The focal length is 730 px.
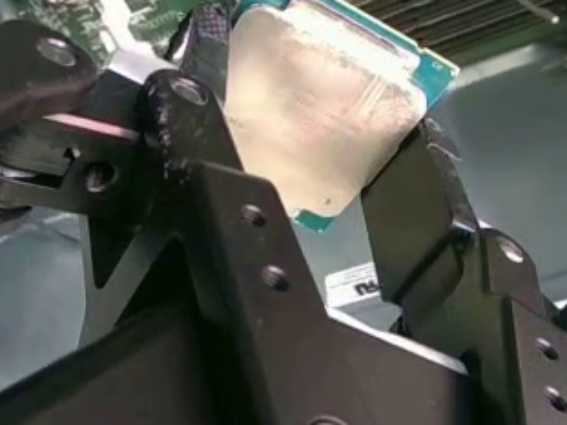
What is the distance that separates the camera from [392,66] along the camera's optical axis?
138mm

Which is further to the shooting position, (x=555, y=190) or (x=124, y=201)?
(x=555, y=190)

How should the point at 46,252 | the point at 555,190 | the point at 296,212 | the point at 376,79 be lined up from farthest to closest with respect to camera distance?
the point at 46,252, the point at 555,190, the point at 296,212, the point at 376,79

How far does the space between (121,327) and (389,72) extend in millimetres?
82

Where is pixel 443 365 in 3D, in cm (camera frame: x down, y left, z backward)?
(1.9, -2.0, -9.5)

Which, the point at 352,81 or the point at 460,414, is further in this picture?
the point at 352,81

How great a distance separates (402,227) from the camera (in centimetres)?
14.0

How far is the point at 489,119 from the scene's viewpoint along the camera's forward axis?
0.302 metres

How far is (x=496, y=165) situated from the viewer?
0.282 meters

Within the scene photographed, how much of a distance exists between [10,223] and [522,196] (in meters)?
0.207

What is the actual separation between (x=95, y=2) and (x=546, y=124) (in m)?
0.195

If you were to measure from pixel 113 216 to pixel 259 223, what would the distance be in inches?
1.23

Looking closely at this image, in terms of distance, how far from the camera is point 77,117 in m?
0.103

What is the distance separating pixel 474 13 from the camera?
308 mm

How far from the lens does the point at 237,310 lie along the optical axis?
0.074 meters

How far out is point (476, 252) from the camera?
0.386ft

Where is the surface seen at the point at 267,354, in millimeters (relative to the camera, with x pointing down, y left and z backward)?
(13, 2, -70)

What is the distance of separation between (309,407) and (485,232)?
0.067m

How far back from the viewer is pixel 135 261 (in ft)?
0.320

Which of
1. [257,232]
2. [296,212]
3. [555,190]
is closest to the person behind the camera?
[257,232]

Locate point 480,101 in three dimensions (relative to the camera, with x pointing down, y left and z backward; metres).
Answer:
(-0.049, -0.086, -0.314)

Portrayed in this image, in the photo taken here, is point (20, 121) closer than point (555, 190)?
Yes

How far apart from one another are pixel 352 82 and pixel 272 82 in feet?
0.051
